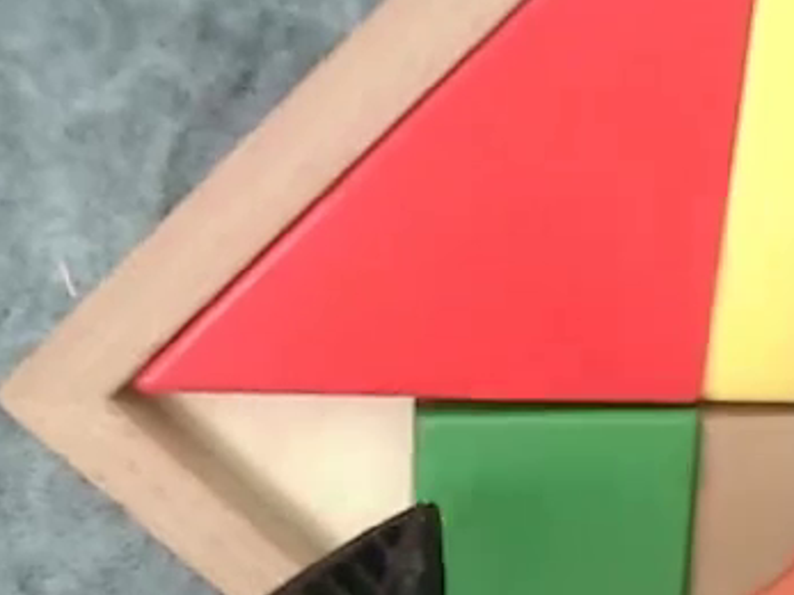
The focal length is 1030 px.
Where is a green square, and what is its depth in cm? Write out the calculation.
Pixel: (554, 529)
Opposite edges: (445, 535), (689, 535)
Size in the image = 689 - 445 = 244 px
Real size: about 3.3 cm
Depth = focal length * real size / size in the image = 1030 * 3.3 / 244 = 13.9 cm
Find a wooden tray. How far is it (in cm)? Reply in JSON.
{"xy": [326, 140], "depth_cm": 11.9}
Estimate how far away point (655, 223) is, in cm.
12.4
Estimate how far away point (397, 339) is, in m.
0.126
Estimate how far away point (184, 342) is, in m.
0.125
